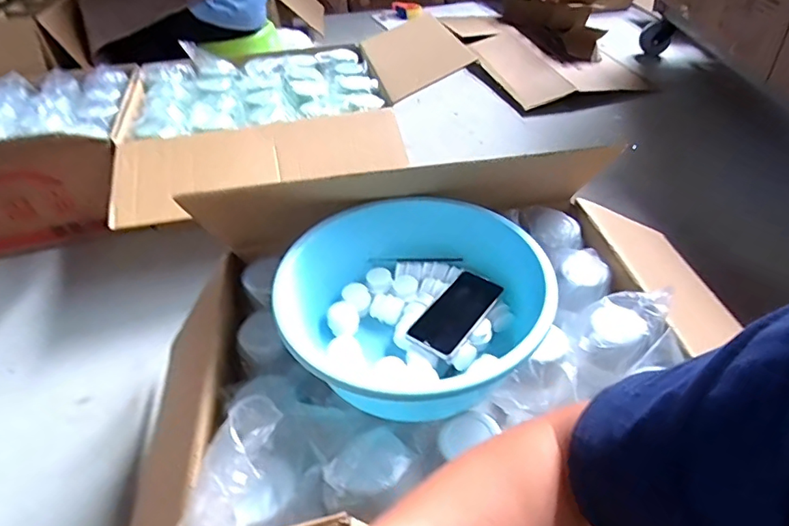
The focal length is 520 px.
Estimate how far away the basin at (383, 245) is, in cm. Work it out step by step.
Edges: (270, 308), (556, 308)
Physical size ≈ 40.8 cm
Size in pixels = 556 - 270 = 286 px
Distance = focal length × physical size / size in pixels = 520 × 40.8 / 286 = 74.2 cm
